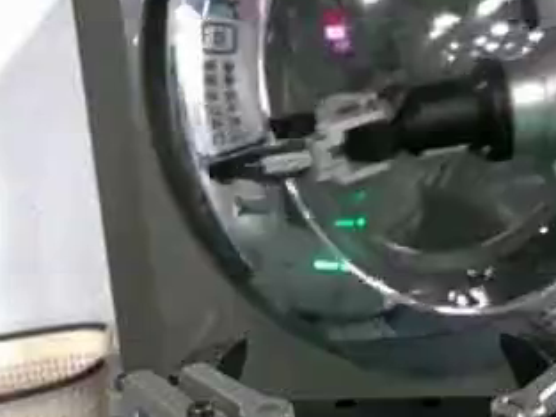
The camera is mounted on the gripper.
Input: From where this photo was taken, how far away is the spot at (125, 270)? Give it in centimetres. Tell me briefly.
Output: Looking through the camera, the spot at (125, 270) is about 52.8 cm away.
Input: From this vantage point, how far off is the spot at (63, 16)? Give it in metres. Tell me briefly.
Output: Relative to the camera, the spot at (63, 16) sits at a depth of 1.210 m.
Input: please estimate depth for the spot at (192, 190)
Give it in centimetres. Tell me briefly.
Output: Seen from the camera, the spot at (192, 190) lies at a depth of 50.7 cm.
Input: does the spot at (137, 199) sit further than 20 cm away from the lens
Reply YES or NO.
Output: YES
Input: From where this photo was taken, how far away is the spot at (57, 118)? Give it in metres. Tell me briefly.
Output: Looking through the camera, the spot at (57, 118) is about 1.227 m away.
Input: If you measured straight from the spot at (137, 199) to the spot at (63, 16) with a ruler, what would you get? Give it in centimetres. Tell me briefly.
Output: The distance separating the spot at (137, 199) and the spot at (63, 16) is roughly 83.6 cm.
